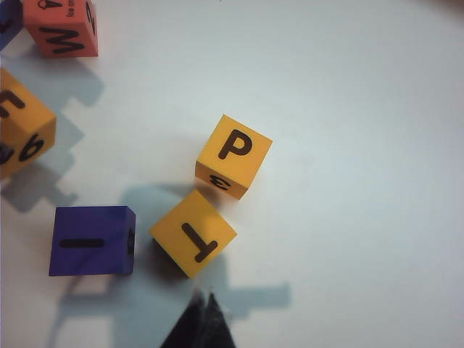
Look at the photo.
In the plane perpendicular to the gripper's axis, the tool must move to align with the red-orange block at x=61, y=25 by 15.0cm left and 4.0cm up.
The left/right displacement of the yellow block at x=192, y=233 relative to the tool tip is 2.8cm left.
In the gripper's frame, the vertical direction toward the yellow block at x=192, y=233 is down.
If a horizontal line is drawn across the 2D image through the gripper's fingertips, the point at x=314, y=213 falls above it.
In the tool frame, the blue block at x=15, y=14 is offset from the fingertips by 21.1cm left, 4.7cm up and 28.4cm forward.
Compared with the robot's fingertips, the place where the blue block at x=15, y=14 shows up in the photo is higher.
